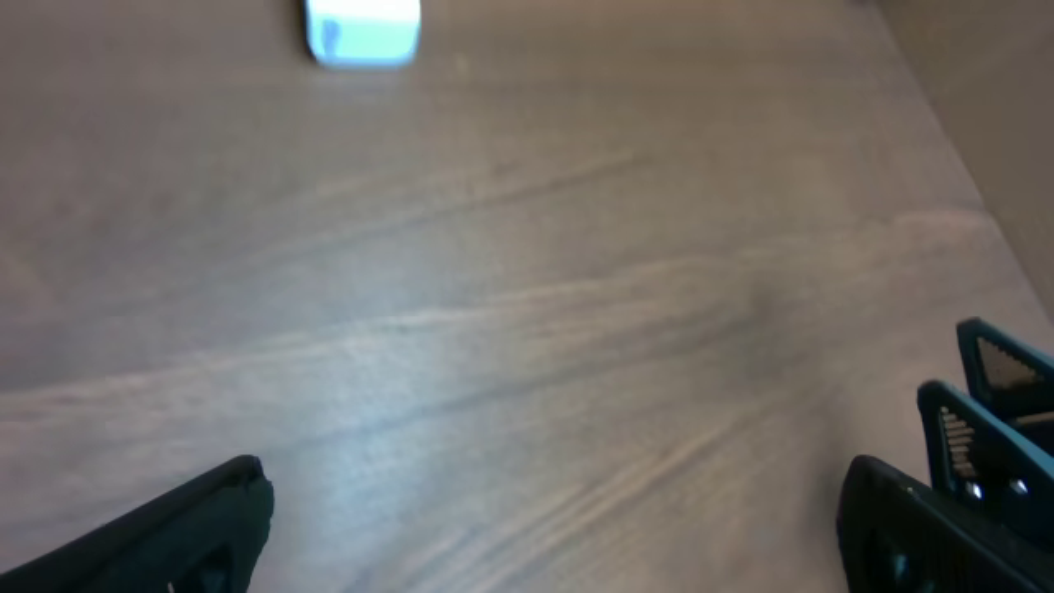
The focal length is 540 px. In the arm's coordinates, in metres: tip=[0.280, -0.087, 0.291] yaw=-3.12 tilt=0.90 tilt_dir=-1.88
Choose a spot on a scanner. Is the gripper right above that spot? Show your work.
Scanner: pixel (364, 30)
Spot straight below the gripper: (355, 501)
Offset right in the image ≈ -0.040 m
Offset up in the image ≈ 0.359 m
Image right, in the arm's axes = (cos(yaw), sin(yaw)) = (cos(-3.12), sin(-3.12)) = (-1.000, -0.022)
Image up, in the arm's axes = (-sin(yaw), cos(yaw)) = (0.022, -1.000)
Move = offset right × image right + offset up × image up = -0.040 × (-1.000, -0.022) + 0.359 × (0.022, -1.000) = (0.048, -0.358) m
Goal = tip + move = (0.280, -0.087) + (0.048, -0.358) = (0.328, -0.445) m
Length of the move = √(0.048² + (-0.358)²) = 0.361 m
Lined up (within 0.02 m)? 0.361 ≥ 0.02, so no
